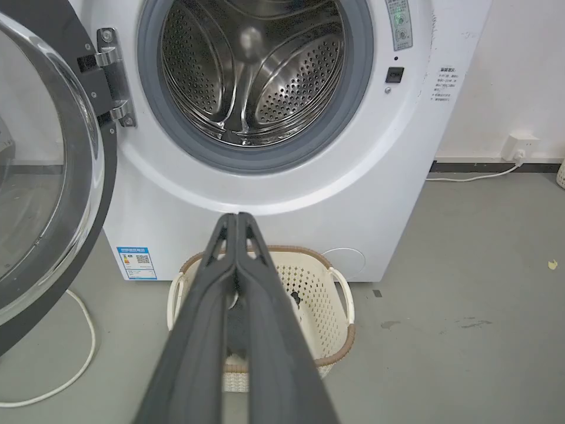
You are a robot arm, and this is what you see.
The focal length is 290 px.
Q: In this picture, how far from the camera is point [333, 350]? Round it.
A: 50 centimetres
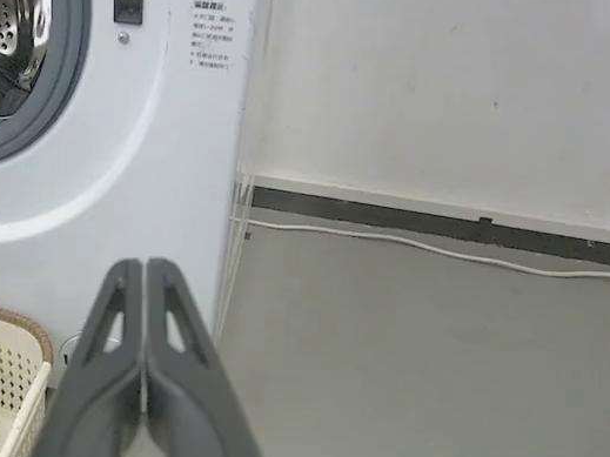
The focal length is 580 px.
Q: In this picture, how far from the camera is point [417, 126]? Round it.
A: 102 centimetres
